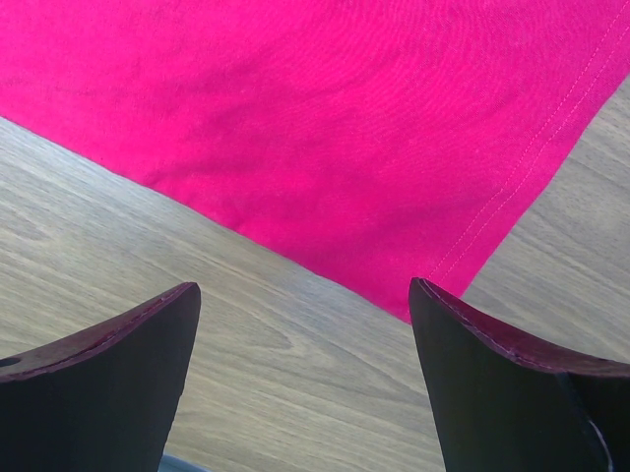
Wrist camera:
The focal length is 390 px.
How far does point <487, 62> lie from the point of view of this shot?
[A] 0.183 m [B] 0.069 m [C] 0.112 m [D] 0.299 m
A
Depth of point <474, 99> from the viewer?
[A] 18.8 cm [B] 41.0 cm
A
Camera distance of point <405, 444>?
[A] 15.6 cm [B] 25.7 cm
B
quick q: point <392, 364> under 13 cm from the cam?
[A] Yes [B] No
B
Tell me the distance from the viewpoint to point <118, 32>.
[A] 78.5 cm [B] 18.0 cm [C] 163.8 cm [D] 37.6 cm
B
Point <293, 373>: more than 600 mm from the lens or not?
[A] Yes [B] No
B
